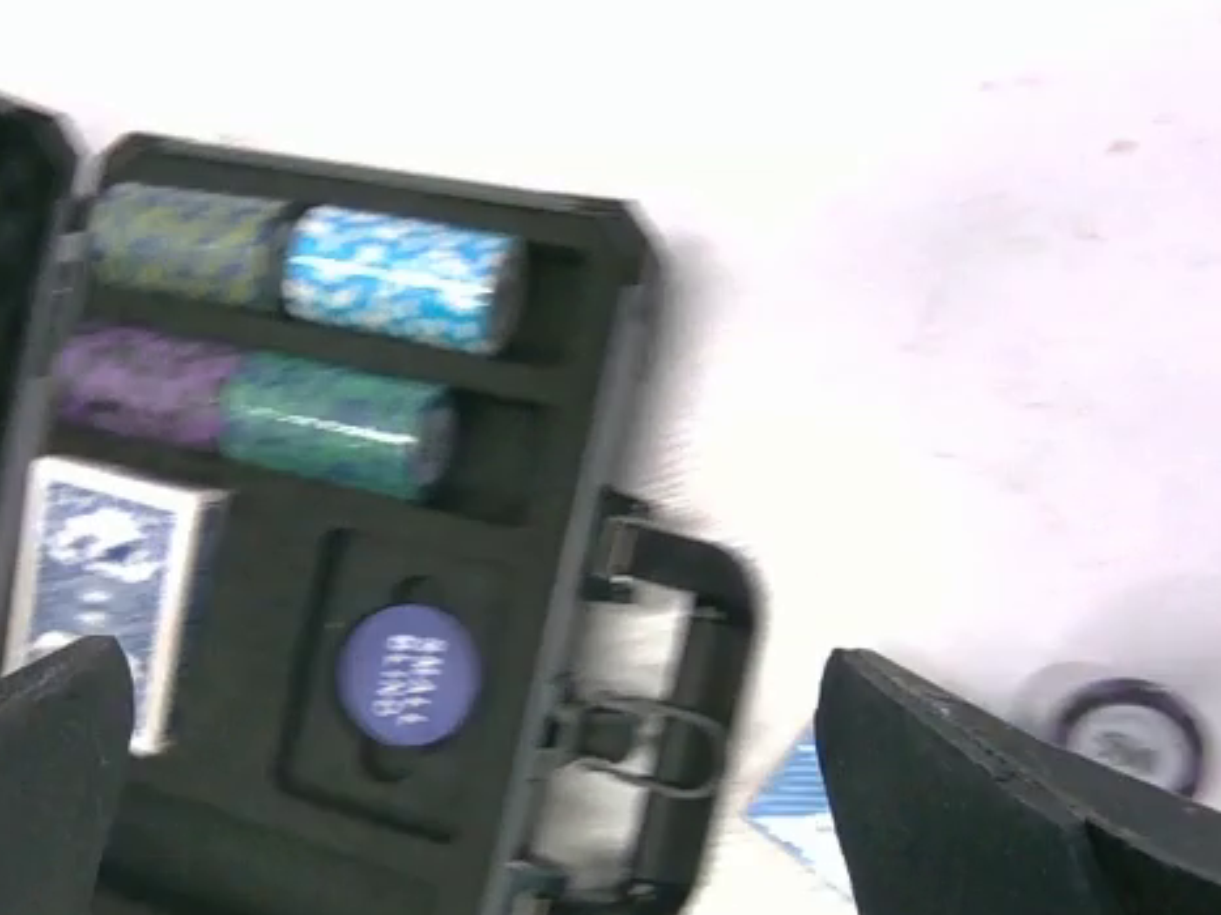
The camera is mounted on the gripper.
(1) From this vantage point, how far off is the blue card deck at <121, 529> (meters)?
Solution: Its depth is about 0.390 m.
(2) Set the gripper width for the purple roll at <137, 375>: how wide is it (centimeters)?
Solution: 3.6 cm wide.
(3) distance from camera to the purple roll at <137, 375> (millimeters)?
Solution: 385 mm or so.
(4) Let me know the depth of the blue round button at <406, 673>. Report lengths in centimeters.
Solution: 38.7 cm, roughly.
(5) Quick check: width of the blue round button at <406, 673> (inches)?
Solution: It measures about 2.0 in.
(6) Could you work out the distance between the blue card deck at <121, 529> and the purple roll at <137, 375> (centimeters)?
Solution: Roughly 5.3 cm in a straight line.
